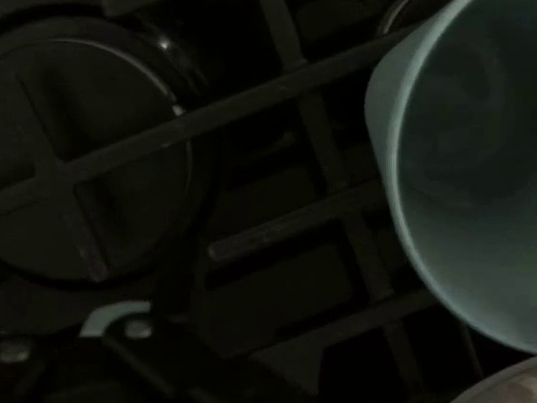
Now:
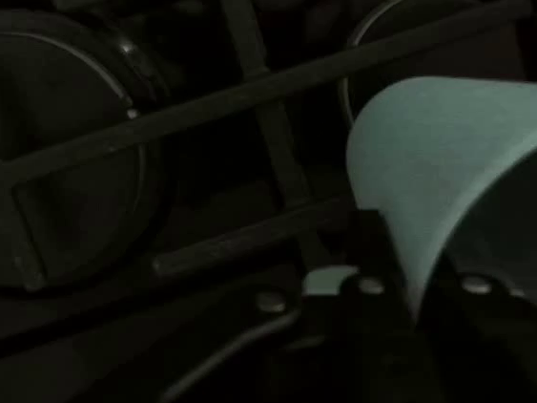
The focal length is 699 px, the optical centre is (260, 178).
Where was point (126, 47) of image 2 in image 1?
[164, 43]
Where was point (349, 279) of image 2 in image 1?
on the gripper
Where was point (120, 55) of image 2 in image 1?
[161, 53]
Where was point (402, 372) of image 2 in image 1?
on the gripper
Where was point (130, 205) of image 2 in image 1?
[180, 196]
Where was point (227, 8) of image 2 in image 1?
[264, 3]
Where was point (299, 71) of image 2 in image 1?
[336, 59]
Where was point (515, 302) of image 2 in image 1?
on the gripper
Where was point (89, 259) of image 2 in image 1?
[144, 248]
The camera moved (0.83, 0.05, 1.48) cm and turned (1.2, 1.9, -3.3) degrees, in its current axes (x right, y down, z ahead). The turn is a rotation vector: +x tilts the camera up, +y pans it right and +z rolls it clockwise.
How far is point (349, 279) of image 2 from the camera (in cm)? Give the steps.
In image 1: it moves with the camera, so can't triangulate
Depth ≈ 13.2 cm
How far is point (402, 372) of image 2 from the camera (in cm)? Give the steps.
In image 1: it moves with the camera, so can't triangulate
Depth ≈ 9.6 cm
